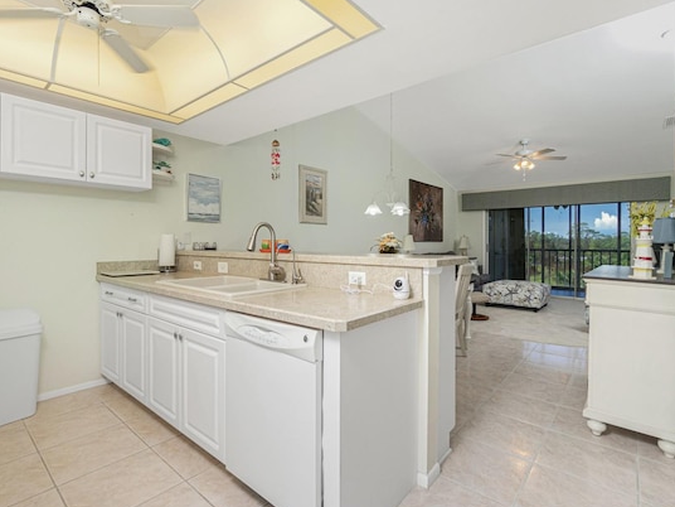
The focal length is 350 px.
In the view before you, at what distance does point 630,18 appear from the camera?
10.6 ft

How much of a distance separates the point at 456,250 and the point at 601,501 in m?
7.31

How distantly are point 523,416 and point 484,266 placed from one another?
6.63 metres

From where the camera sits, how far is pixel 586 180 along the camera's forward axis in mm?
7024

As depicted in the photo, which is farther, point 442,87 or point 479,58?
point 442,87

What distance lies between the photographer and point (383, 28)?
5.93ft

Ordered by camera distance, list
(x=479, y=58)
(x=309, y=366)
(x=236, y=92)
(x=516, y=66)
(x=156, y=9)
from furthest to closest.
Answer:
(x=516, y=66) → (x=236, y=92) → (x=479, y=58) → (x=156, y=9) → (x=309, y=366)

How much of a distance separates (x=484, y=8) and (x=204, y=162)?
288 cm

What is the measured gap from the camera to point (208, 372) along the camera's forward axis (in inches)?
70.4

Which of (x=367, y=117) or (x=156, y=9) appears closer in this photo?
(x=156, y=9)

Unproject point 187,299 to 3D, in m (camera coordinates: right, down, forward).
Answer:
(-0.82, 0.25, 1.92)

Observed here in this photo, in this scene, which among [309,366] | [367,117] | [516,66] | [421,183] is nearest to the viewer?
[309,366]

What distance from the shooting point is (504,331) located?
4691 millimetres

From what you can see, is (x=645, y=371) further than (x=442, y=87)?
No

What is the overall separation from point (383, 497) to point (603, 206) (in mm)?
7954

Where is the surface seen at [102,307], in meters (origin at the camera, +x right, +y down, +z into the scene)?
(-1.96, 0.44, 2.93)

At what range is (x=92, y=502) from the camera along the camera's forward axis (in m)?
1.64

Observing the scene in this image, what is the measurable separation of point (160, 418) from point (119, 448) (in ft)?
1.03

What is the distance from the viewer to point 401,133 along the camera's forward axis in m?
6.48

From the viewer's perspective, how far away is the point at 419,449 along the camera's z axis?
5.69 ft

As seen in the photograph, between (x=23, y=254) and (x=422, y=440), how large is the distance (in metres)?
3.04

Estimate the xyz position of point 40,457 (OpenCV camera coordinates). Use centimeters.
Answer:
(-166, 113, 198)

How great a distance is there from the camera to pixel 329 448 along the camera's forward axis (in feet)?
4.28
